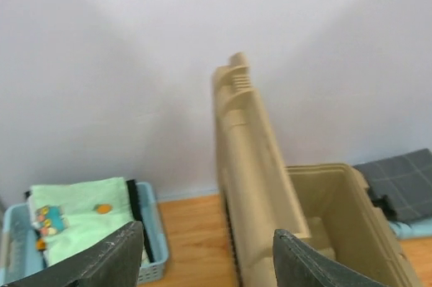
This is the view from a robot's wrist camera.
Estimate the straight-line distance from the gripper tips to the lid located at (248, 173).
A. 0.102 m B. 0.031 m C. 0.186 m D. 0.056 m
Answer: C. 0.186 m
